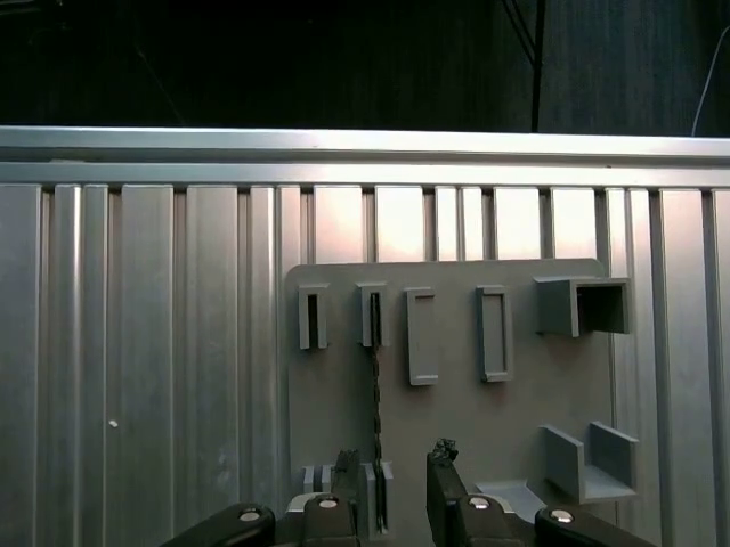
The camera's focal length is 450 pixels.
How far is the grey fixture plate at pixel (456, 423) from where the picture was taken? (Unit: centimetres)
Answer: The grey fixture plate at pixel (456, 423) sits about 28.4 centimetres away.
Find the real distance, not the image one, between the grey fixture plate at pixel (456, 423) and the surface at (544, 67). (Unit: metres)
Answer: That's roughly 1.189 metres.
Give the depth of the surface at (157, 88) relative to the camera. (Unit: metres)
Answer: I'd estimate 1.064 metres.
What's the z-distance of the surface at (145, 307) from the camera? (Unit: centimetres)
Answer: Roughly 27.6 centimetres.
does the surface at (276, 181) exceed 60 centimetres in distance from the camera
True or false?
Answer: false
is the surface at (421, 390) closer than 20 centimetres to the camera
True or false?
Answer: false
